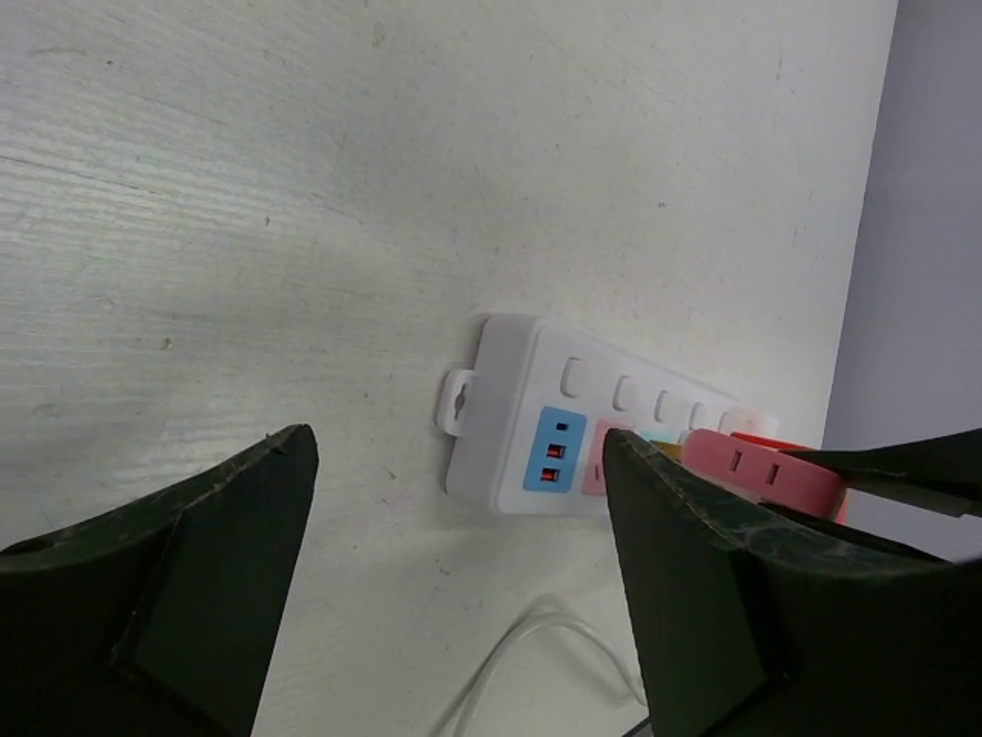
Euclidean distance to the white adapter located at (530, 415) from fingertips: 8.6 centimeters.
